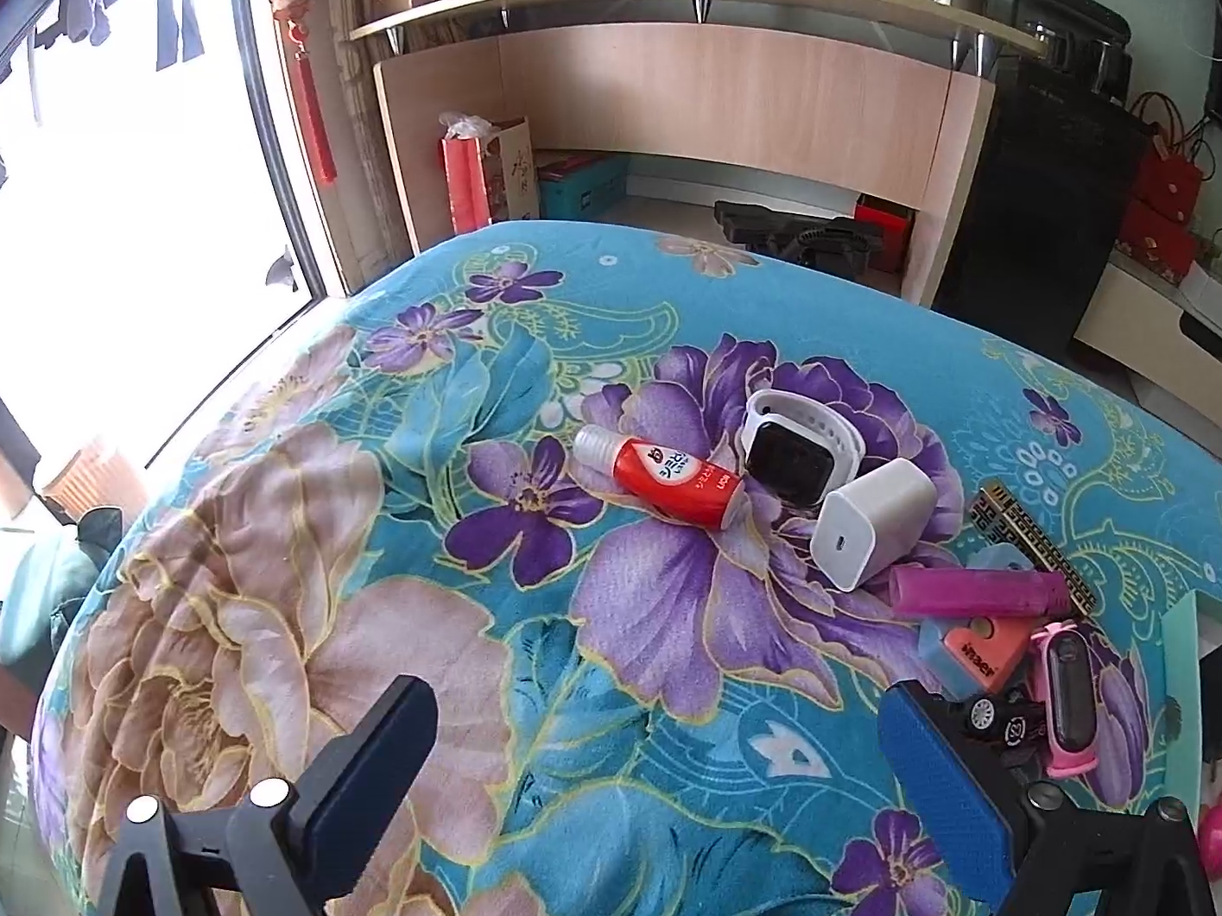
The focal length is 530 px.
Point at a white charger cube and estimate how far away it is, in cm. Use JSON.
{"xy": [876, 518], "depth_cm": 17.9}
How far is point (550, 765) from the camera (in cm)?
16.0
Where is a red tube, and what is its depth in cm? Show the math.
Position in the image: (693, 490)
Edges: (647, 500), (667, 447)
Span in the image = √((667 - 647)² + (500 - 447)²) = 57 px
Physical span ≈ 2.4 cm
Distance from the camera = focal length × physical span / span in the image = 530 × 2.4 / 57 = 22.3 cm
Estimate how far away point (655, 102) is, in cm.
105.3
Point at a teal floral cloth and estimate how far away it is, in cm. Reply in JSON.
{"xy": [655, 822], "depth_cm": 14.9}
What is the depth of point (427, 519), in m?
0.213
